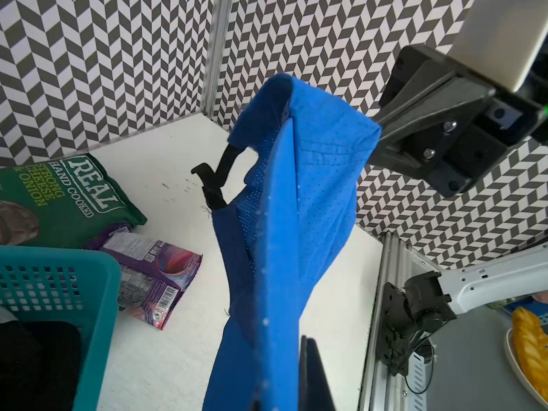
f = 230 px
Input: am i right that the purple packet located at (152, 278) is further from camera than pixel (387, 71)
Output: no
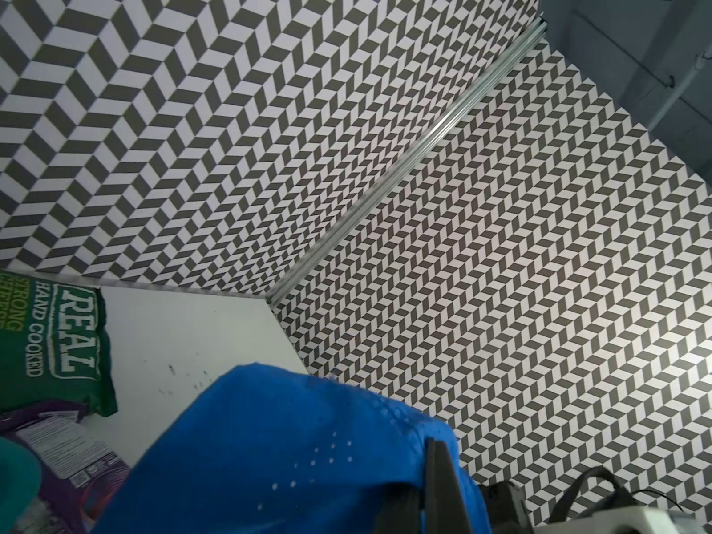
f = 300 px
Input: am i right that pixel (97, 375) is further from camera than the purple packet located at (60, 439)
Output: yes
